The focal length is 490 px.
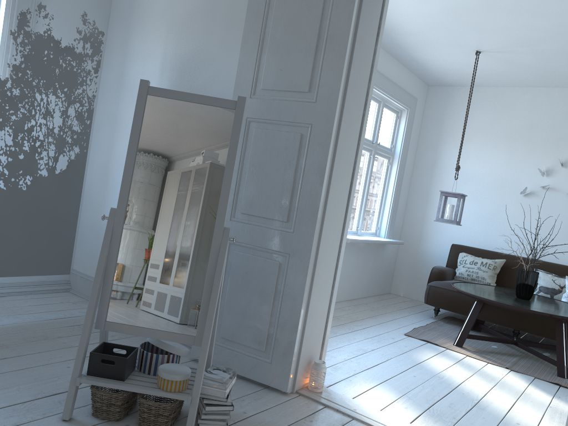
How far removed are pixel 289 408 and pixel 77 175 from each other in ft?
6.98

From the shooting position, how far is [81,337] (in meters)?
2.12

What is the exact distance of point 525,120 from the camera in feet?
19.1

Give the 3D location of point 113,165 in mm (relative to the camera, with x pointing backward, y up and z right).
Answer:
(-3835, 440, -1326)

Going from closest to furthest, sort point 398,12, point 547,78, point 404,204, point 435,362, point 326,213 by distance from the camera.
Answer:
point 326,213 → point 435,362 → point 398,12 → point 547,78 → point 404,204

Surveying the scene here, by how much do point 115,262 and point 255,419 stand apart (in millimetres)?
1003

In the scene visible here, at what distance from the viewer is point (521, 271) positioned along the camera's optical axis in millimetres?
4515

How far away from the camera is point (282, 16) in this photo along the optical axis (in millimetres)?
2757

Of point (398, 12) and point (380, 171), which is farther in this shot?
point (380, 171)

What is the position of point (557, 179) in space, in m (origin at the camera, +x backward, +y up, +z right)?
(-5.58, 0.48, 3.10)

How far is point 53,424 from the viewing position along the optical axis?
2.02 m

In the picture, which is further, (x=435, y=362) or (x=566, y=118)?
(x=566, y=118)

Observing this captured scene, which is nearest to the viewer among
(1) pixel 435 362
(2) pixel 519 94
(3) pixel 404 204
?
(1) pixel 435 362

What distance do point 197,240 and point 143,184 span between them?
35 centimetres

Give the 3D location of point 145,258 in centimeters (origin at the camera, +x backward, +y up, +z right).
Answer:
(-221, -16, -62)

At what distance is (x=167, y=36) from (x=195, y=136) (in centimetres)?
168

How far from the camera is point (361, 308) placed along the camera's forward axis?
5368mm

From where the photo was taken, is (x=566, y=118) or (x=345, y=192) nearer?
(x=345, y=192)

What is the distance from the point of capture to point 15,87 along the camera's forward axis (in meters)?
2.99

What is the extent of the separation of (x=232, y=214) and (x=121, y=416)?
122 centimetres

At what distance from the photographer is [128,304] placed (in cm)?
220

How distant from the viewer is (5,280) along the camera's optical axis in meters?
3.66

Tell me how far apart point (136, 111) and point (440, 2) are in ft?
9.46
